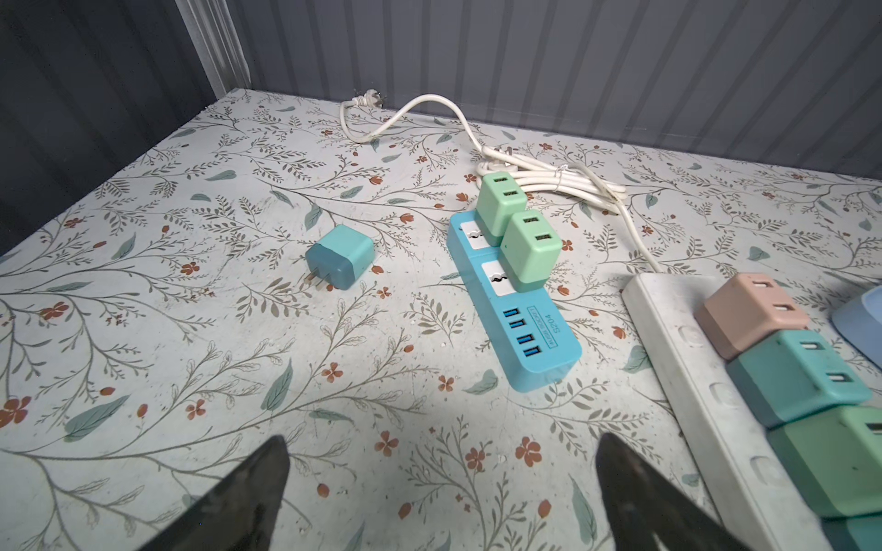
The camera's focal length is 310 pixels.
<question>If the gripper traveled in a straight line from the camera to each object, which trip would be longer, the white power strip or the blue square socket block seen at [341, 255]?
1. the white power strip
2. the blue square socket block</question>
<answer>2.</answer>
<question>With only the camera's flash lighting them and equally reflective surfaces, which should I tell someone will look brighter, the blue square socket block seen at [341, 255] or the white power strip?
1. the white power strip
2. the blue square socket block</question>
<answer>1.</answer>
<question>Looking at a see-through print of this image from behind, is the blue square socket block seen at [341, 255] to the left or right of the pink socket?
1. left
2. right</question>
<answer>2.</answer>
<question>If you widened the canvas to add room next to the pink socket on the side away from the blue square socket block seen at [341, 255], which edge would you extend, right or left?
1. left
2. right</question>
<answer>2.</answer>
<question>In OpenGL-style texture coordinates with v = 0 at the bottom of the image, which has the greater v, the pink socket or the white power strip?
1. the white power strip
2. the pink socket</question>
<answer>2.</answer>
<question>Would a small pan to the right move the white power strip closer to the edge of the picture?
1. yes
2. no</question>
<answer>2.</answer>
